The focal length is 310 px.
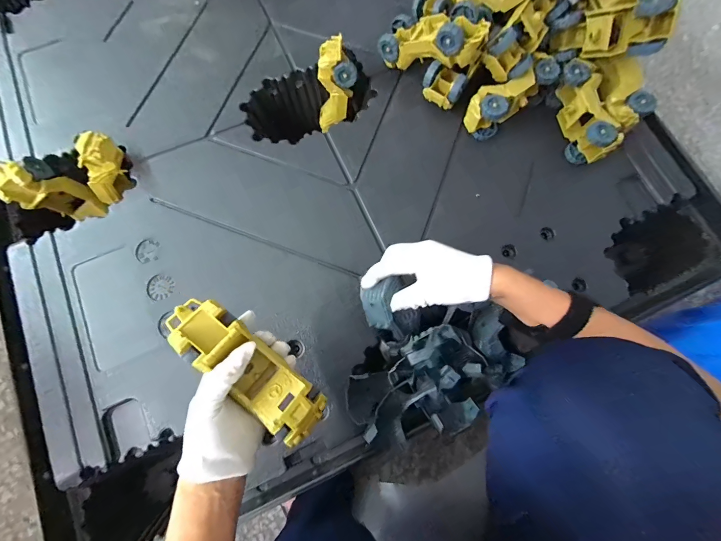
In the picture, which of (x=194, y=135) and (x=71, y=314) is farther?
(x=194, y=135)

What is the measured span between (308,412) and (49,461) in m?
0.386

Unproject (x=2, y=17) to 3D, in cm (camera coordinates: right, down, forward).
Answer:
(-64.6, -45.6, 56.2)

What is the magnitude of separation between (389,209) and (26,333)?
0.550 metres

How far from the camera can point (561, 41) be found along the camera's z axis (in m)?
0.495

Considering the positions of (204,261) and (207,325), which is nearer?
(207,325)

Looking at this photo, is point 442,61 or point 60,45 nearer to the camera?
point 442,61

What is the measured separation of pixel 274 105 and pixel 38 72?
0.398 meters

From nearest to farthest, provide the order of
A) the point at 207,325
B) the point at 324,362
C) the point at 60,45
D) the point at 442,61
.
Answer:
the point at 207,325, the point at 324,362, the point at 442,61, the point at 60,45

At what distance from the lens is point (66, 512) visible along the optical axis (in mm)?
417

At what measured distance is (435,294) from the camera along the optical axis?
0.357 m

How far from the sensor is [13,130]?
0.506 m

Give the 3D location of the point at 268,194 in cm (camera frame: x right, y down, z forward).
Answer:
(-14.6, -12.0, 49.3)

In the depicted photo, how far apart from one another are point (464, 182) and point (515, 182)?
79 mm

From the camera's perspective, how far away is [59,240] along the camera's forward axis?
1.531 ft

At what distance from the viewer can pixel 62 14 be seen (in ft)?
1.868

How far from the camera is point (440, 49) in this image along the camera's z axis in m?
0.465

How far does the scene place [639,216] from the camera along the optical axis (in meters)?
0.484

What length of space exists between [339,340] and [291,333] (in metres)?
0.070

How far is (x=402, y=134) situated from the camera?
0.520m

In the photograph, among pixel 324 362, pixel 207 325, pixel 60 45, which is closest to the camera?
pixel 207 325

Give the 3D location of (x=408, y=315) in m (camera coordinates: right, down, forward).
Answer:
(0.063, 0.059, 0.406)

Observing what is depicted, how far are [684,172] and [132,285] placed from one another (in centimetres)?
84.8
